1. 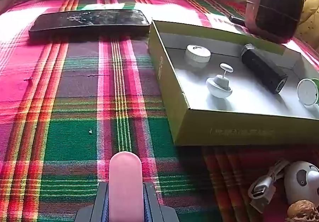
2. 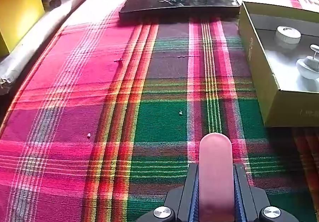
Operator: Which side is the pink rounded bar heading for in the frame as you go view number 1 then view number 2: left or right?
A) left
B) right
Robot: B
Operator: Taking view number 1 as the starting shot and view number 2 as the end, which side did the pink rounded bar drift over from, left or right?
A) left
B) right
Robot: A
